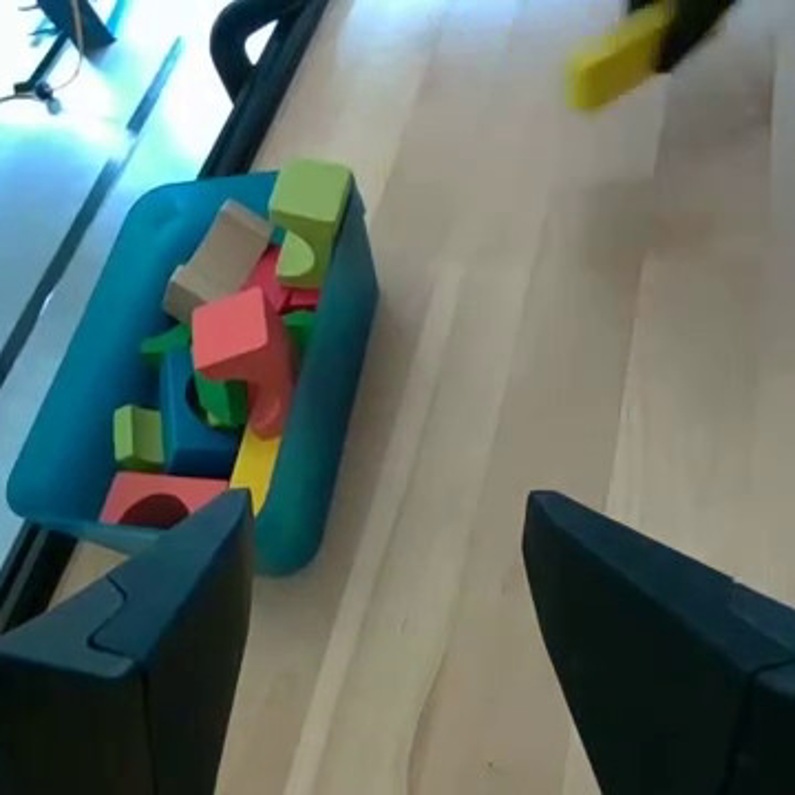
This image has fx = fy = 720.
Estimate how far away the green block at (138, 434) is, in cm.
34.9
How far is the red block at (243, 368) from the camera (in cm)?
27.2
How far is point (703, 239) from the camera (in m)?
0.317
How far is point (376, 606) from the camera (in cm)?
28.9
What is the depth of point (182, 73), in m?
2.306
